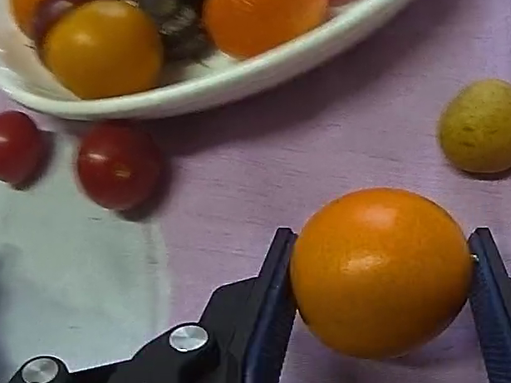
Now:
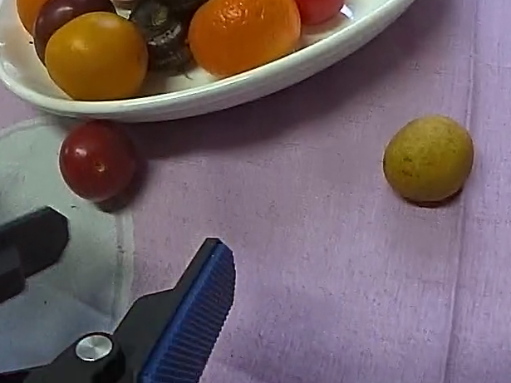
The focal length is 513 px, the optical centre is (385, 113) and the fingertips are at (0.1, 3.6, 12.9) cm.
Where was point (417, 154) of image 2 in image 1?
[479, 123]
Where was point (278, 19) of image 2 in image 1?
out of view
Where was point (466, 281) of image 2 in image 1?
out of view
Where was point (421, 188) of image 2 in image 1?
[484, 158]
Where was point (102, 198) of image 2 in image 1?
[126, 206]
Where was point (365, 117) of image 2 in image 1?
[406, 89]
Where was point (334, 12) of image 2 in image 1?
out of view
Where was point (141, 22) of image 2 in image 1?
[149, 9]
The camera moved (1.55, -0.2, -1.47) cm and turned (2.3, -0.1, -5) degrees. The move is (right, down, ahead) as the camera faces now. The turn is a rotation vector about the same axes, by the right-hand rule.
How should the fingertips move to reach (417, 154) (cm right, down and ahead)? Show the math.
In image 1: (479, 123)
Lens distortion: small
With the camera's turn undone = (479, 123) rotated by (-2.3, 0.1, 5) degrees = (478, 152)
Disparity in x = 478 - 417 = 61 px
Pixels from centre = 478 - 385 = 93 px
Depth = (focal length * move right - pixels from centre * move ahead) / disparity = (513 * 1.55 - 93 * (-1.47)) / 61 = (795.15 - (-136.71)) / 61 = 931.86 / 61 = 15.3 cm
Right of the camera = (x - centre x) * depth / focal length = (417 - 385) * 15.3 / 513 = 1.0 cm
Down from the camera = (y - centre y) * depth / focal length = (154 - 113) * 15.3 / 513 = 1.2 cm
From the fingertips = (right, down, depth) - fingertips = (1.0, 1.2, 15.3) - (0.1, 3.6, 12.9) = (0.9, -2.4, 2.4) cm
Between the fingers? no
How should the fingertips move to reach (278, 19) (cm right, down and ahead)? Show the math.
In image 1: out of view, so can't triangulate
Depth: about 18.0 cm
Right of the camera = (x - centre x) * depth / focal length = (278 - 385) * 18.0 / 513 = -3.8 cm
Down from the camera = (y - centre y) * depth / focal length = (19 - 113) * 18.0 / 513 = -3.3 cm
From the fingertips = (right, down, depth) - fingertips = (-3.8, -3.3, 18.0) - (0.1, 3.6, 12.9) = (-3.9, -6.9, 5.1) cm
Between the fingers? no
